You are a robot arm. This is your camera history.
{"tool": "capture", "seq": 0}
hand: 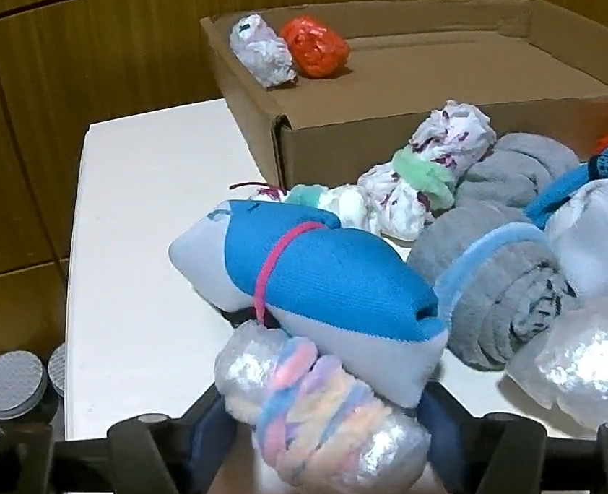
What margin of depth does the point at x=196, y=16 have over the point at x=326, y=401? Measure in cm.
24.7
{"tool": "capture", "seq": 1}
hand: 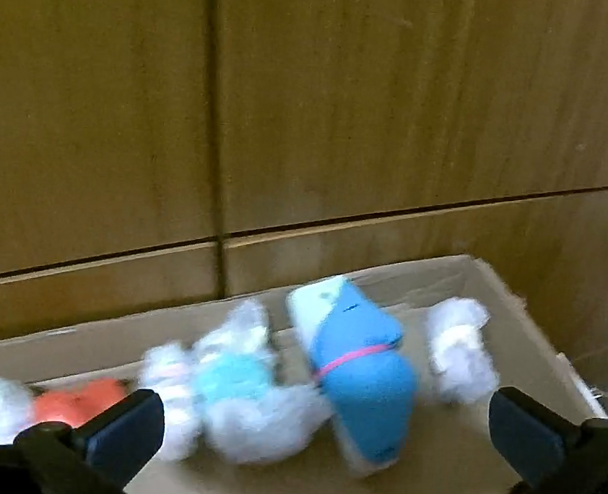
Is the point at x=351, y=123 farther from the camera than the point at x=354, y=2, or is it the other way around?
point at x=351, y=123
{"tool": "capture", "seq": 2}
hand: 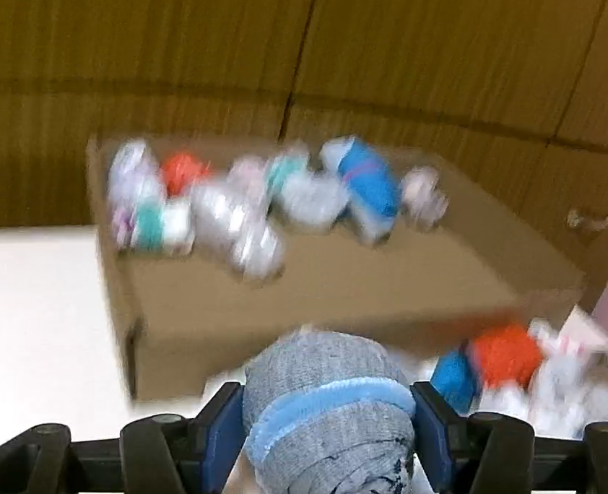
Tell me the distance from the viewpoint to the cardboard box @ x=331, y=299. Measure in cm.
31.6
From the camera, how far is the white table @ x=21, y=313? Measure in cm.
24.4
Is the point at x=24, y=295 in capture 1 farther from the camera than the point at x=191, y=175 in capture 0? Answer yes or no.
No
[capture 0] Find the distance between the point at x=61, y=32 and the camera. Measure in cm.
33.0
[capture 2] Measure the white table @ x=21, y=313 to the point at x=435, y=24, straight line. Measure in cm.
38.4
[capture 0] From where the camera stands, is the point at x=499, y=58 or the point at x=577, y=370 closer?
point at x=577, y=370
